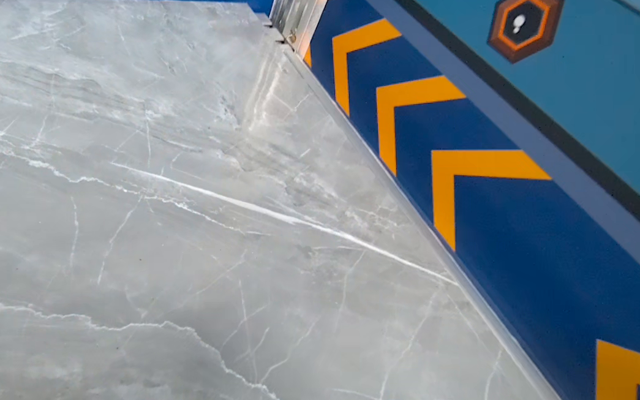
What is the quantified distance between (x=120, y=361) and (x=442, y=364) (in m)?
0.176

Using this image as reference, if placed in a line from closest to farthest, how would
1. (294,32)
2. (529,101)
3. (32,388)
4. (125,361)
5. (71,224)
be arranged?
(32,388) → (125,361) → (71,224) → (529,101) → (294,32)

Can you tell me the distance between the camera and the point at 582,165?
31.7 cm

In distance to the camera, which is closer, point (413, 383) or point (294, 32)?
point (413, 383)

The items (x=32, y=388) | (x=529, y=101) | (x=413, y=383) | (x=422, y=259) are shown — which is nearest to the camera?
(x=32, y=388)

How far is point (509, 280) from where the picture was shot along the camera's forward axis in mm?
361

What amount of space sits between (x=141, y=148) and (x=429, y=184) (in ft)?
0.842

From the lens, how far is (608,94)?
303 millimetres

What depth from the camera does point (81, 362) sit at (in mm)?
162

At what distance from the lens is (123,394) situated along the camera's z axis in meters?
0.164

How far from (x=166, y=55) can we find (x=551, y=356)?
0.362 m

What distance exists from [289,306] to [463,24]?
0.255 m

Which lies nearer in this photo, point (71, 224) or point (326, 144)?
point (71, 224)

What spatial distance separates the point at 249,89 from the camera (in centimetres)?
35.0

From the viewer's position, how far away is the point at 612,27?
298 mm

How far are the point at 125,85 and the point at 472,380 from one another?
28.8cm

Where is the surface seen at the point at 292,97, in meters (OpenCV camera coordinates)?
(-0.027, -0.083, 0.366)

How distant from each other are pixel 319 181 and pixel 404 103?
0.145 m

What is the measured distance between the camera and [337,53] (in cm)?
47.2

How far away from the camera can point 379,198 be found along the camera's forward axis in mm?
325

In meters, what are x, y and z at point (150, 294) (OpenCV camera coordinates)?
(-0.087, 0.046, 0.198)

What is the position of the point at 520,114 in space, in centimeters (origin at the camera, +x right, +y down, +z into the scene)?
(13.4, -5.5, 34.2)

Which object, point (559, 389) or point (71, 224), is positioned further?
point (559, 389)
